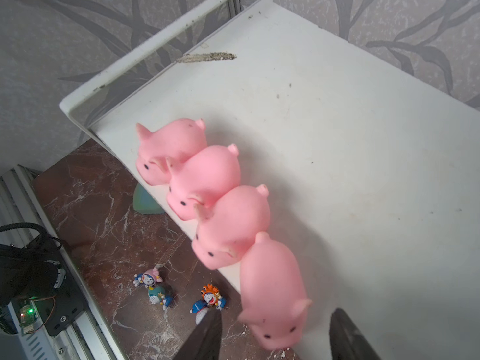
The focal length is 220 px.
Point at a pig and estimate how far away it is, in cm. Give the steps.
Location: (207, 176)
Edges: (168, 192), (240, 171)
Size in pixels = sqrt((240 - 168)^2 + (192 - 171)^2) = 75 px
True size: about 4.0 cm
Depth = focal length * true size / size in pixels = 220 * 4.0 / 75 = 11.7 cm
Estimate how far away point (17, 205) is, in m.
0.524
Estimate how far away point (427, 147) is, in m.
0.152
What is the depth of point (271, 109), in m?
0.169
